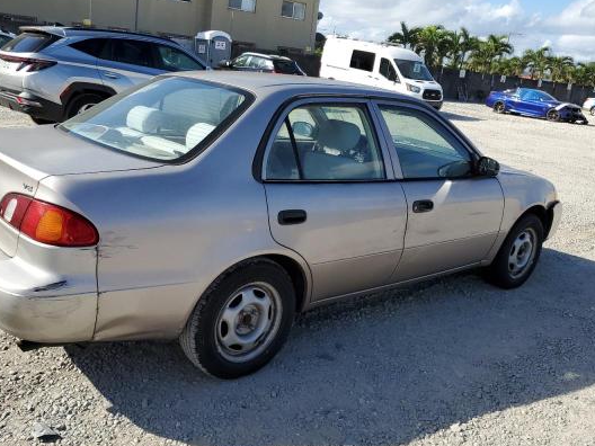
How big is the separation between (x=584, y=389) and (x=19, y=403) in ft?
10.6

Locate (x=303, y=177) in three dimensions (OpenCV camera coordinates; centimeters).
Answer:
(3, -26, 338)

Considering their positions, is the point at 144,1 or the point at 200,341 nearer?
the point at 200,341

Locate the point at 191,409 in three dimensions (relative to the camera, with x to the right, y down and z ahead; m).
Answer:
(-0.54, 0.94, 3.01)

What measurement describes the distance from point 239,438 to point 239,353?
54 cm

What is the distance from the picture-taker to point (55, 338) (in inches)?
103

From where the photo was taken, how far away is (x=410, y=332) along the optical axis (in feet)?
13.6

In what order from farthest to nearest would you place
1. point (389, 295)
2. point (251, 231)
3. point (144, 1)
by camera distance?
1. point (144, 1)
2. point (389, 295)
3. point (251, 231)

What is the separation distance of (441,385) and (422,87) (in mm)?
19032

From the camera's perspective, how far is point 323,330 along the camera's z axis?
4.01 m

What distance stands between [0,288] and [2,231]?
0.36 meters

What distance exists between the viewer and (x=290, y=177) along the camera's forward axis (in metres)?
3.31

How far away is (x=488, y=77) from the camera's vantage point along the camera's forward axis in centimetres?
4023

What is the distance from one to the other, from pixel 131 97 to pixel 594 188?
9327 mm

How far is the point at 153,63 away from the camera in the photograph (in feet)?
32.5

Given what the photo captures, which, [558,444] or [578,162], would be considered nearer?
[558,444]

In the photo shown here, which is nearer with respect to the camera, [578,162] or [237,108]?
[237,108]

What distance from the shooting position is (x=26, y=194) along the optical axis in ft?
8.72

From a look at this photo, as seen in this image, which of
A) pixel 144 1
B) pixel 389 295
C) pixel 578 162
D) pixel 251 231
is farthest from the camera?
pixel 144 1

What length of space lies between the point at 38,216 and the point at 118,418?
106 centimetres

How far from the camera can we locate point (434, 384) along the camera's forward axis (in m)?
3.54

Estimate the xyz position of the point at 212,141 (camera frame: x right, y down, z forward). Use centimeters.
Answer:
(-44, -42, 306)

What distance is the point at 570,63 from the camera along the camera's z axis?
195 feet
